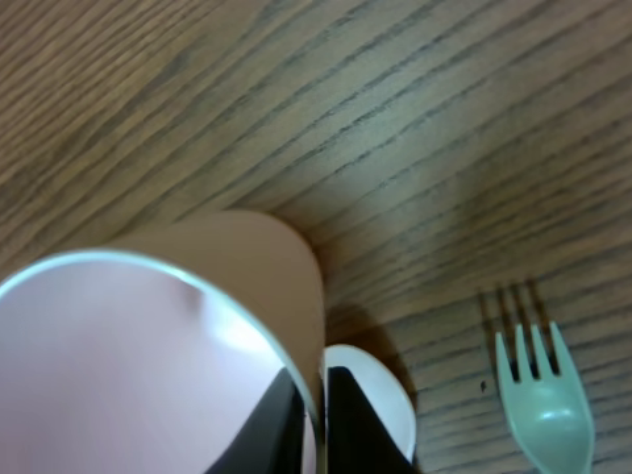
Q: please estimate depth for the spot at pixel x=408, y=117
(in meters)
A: 0.140 m or so.
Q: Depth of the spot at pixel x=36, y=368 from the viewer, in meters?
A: Close to 0.094 m.
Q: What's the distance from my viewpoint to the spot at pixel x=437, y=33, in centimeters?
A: Estimated at 13.3 cm.
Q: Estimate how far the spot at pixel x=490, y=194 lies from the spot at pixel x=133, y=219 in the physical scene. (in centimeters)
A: Estimated: 13.6 cm.
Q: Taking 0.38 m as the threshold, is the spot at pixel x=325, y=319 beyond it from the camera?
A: Nope
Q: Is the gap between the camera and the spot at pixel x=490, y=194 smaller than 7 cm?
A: Nope
